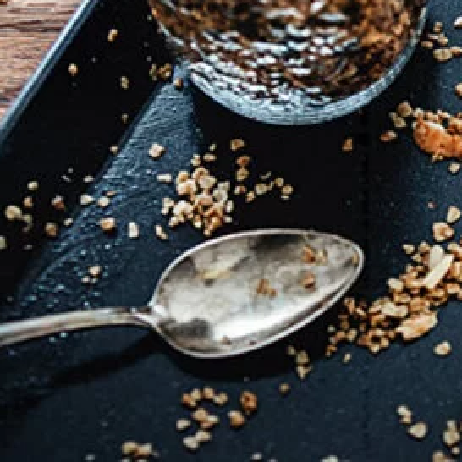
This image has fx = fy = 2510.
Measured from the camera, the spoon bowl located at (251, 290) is 74 centimetres away.
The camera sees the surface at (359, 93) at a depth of 77 centimetres.
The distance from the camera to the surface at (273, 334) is 74 centimetres.
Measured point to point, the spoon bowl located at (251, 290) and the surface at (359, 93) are 7 centimetres apart.
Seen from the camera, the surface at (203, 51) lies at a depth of 73 centimetres.
